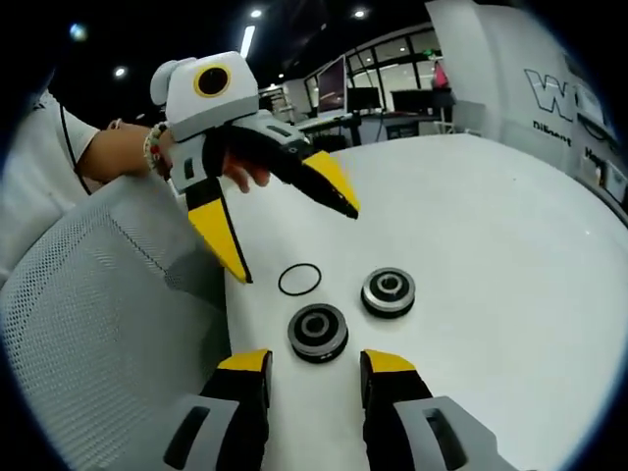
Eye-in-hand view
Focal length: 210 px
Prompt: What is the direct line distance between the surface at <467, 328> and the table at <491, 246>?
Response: 11.8 cm

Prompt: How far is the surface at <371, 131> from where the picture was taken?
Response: 178.3 cm

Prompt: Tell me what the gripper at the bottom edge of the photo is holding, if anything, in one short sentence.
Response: The gripper at the bottom isn't holding anything.

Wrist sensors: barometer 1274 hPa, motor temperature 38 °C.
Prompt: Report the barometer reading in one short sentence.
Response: The barometer reads 1274 hPa.

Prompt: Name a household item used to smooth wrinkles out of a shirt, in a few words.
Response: A clothes iron

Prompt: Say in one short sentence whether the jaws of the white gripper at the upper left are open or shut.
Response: The jaws of the upper-left gripper are open.

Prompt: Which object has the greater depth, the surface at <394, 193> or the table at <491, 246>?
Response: The surface at <394, 193>

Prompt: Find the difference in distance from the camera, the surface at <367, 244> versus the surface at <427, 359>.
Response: 11.0 cm

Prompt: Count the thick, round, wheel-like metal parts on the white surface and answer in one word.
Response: Two

